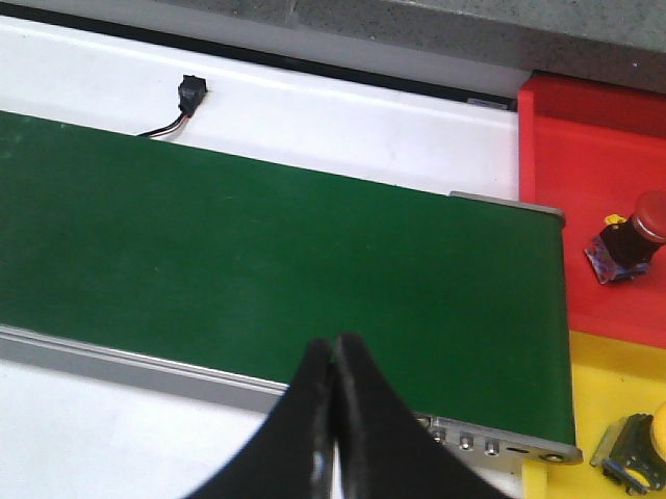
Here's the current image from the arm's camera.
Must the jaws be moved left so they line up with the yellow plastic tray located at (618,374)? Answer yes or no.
no
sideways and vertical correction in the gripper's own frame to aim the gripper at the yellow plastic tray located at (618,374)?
Aligning the claw with the yellow plastic tray located at (618,374) in the gripper frame takes 19.6 cm to the right and 14.4 cm down.
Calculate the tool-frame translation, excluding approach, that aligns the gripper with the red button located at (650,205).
Aligning the claw with the red button located at (650,205) in the tool frame takes 20.9 cm to the right and 3.0 cm down.
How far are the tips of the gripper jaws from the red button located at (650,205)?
Straight-line range from the fingertips to the red button located at (650,205): 31.5 cm.
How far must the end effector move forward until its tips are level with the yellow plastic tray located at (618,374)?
Counting only the direction the gripper points, the yellow plastic tray located at (618,374) is ahead of the jaw tips by 20.6 cm.
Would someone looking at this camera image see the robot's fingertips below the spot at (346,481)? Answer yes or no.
No.
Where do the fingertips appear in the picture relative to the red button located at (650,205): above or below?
In the picture, the fingertips are below the red button located at (650,205).
